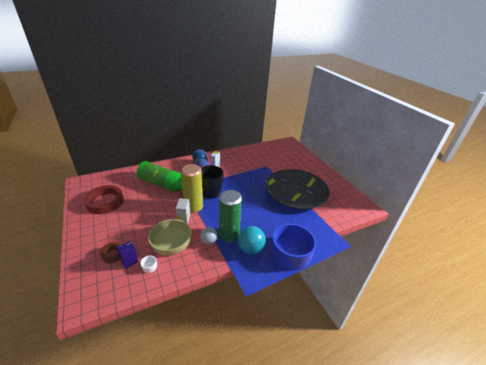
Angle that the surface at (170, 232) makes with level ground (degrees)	0°
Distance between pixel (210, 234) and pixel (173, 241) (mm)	101 mm
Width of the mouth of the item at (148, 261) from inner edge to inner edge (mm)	31 mm
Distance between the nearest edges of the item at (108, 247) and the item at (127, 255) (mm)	14 mm
